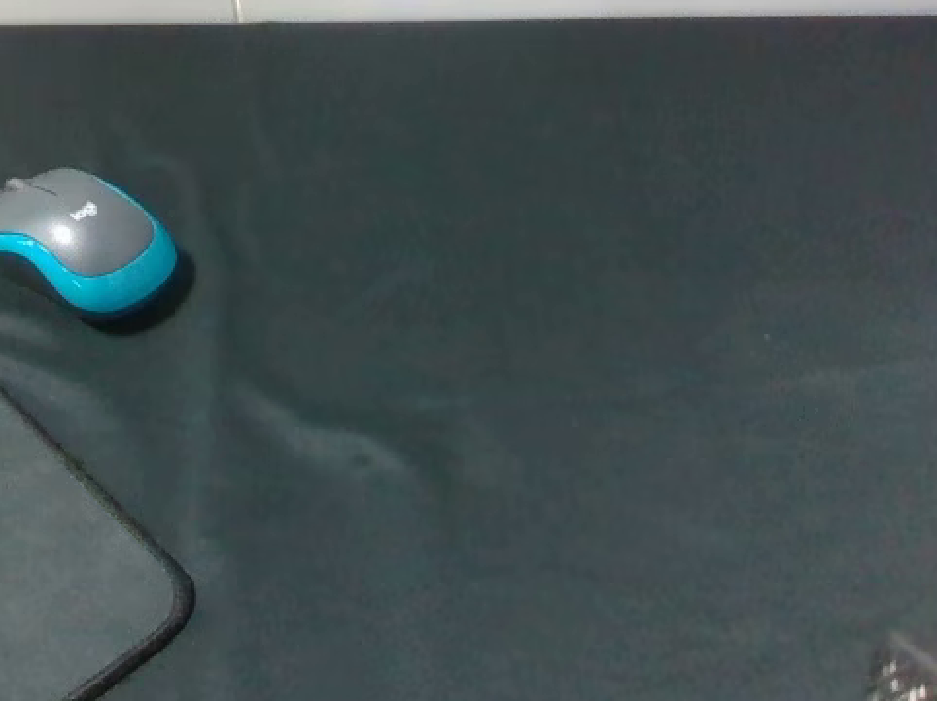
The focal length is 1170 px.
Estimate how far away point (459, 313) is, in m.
0.487
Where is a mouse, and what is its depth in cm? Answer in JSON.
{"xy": [74, 239], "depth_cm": 46.4}
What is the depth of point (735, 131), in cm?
55.8
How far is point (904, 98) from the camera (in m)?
0.570
